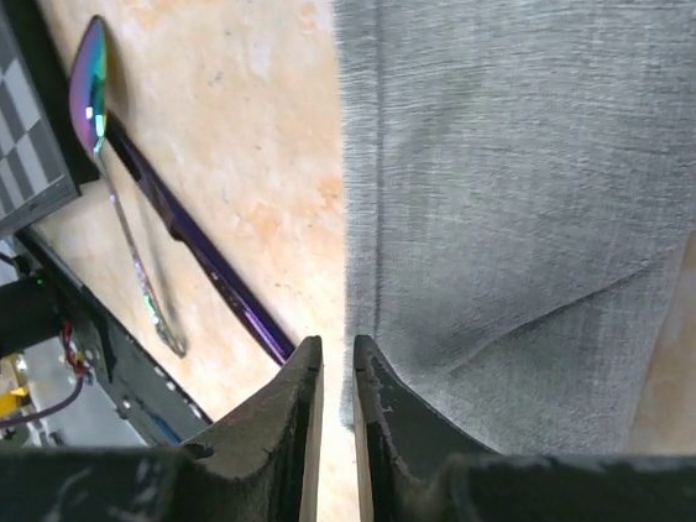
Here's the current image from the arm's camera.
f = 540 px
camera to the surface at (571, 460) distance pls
0.033 m
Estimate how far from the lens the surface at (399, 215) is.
0.155 m
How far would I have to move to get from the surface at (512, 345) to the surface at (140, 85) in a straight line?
0.218 m
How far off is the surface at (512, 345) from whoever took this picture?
0.149 m
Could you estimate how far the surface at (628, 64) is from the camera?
0.106 m
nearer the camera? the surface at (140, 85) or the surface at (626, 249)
the surface at (626, 249)
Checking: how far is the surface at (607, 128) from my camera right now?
0.113 m
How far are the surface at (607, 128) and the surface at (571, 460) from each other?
0.098 m
